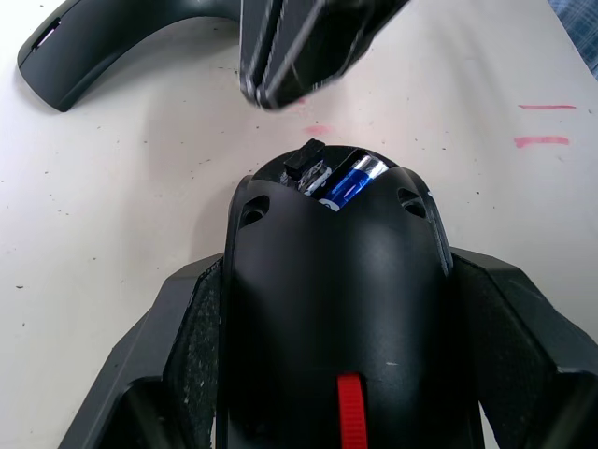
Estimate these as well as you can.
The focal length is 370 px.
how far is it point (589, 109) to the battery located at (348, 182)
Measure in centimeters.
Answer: 13.1 cm or so.
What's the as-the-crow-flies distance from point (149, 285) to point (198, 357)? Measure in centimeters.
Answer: I'd say 5.2 cm.
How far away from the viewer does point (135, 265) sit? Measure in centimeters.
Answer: Point (135, 265) sits about 11.4 cm away.
